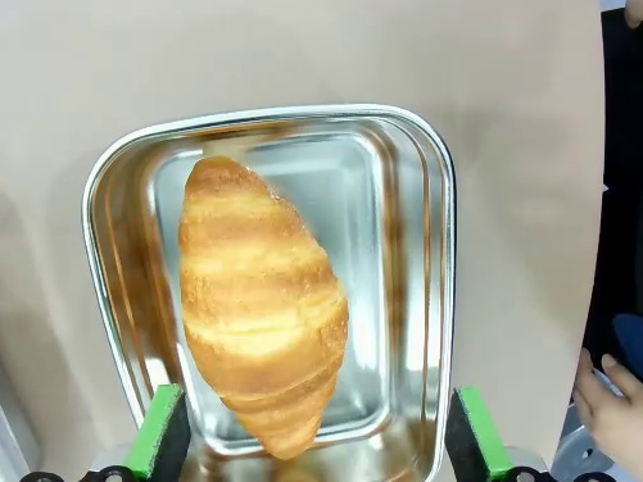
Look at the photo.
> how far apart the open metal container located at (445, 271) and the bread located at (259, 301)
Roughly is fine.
About 0.07 meters
